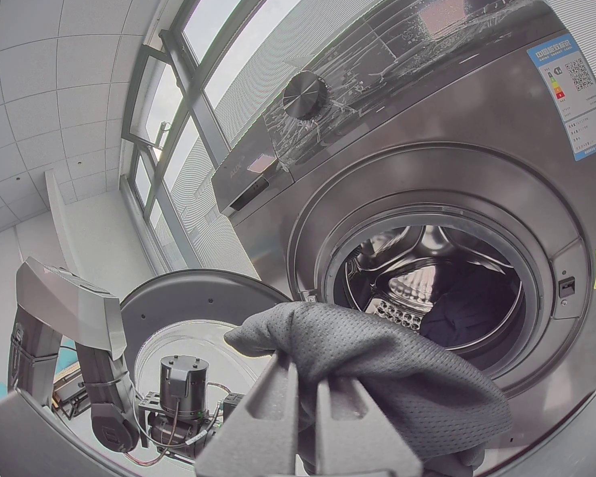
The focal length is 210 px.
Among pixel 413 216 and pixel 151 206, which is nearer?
pixel 413 216

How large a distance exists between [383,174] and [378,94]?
86mm

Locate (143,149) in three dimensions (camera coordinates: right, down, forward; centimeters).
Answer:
(-214.4, -120.1, 233.4)

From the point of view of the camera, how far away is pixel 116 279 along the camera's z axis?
2.71 meters

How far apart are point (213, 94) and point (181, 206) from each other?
141.6 cm

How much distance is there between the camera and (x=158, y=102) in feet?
6.08

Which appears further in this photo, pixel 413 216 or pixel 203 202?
pixel 203 202

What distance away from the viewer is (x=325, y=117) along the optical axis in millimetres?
217

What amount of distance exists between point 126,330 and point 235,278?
0.23m

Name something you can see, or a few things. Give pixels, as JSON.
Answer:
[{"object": "grey garment", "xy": [382, 365]}]

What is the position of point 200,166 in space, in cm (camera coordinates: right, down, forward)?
(-90.3, -66.0, 175.8)

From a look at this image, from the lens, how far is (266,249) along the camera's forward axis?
395mm

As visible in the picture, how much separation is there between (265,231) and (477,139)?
33.1 cm

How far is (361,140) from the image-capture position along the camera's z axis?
0.21m

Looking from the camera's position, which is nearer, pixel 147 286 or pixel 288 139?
pixel 288 139

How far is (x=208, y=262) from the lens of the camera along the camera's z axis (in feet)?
7.60

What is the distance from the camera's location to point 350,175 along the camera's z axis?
24.1 centimetres

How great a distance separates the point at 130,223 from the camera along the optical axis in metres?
3.14
